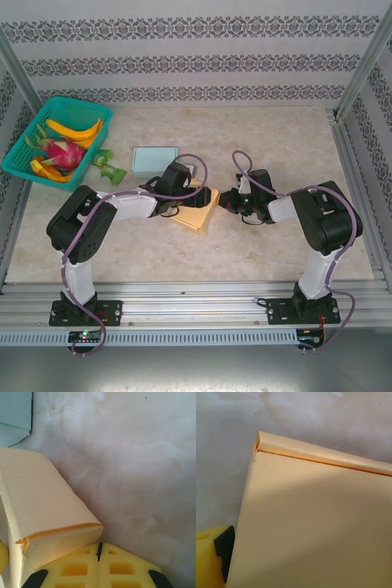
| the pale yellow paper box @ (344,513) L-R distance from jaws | right: 0.8 centimetres |
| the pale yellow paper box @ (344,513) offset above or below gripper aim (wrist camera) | up: 1.4 centimetres |
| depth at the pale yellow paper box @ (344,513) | 8.8 centimetres |
